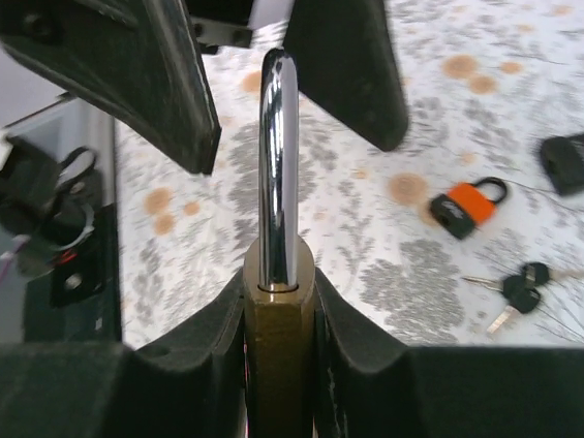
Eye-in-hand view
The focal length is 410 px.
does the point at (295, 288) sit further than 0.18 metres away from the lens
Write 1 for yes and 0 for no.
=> 0
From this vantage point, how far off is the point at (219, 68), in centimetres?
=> Around 61.8 centimetres
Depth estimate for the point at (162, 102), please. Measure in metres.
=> Around 0.092 metres
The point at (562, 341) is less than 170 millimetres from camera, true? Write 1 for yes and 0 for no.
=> 0
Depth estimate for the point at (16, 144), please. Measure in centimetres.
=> Around 41.5 centimetres
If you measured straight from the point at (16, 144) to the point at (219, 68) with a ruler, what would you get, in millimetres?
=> Around 309 millimetres
